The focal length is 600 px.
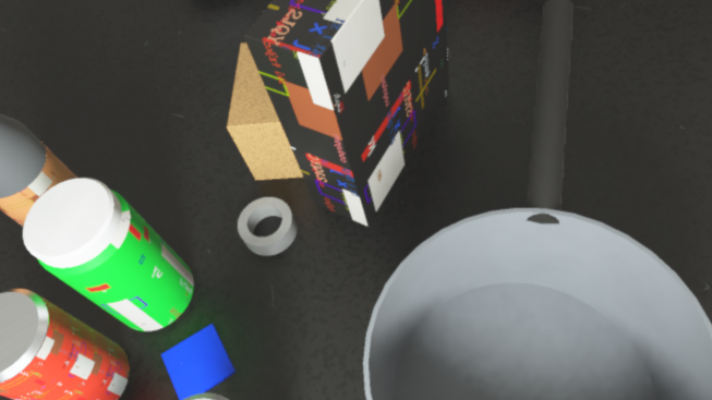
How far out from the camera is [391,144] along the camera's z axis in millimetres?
515

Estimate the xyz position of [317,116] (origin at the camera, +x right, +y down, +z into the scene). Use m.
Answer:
(-0.026, -0.058, 0.415)

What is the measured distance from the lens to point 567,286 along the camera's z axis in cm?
46.2

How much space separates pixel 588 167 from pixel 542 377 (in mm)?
195

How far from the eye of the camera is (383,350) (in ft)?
1.328

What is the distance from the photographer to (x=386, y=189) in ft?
1.784

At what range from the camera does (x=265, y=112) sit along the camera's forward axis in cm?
51.1

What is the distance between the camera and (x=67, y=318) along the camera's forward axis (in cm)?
43.1

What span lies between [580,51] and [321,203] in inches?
11.90

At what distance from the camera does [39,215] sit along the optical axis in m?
0.417

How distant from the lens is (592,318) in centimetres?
46.0

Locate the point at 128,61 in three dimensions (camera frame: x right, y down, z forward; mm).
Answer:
(-262, -159, 695)

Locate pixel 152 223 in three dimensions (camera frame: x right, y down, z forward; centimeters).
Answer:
(-19.3, 2.3, 57.4)

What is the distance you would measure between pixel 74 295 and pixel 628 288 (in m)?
0.461

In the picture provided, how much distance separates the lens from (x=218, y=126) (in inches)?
24.54

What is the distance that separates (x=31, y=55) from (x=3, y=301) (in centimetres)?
42.7
